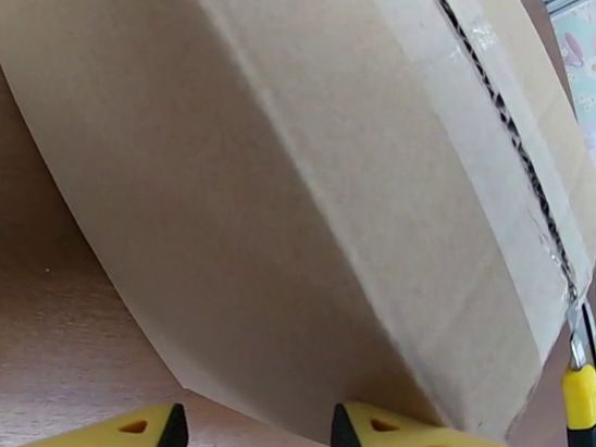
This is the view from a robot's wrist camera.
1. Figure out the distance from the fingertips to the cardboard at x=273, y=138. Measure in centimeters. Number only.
6.1
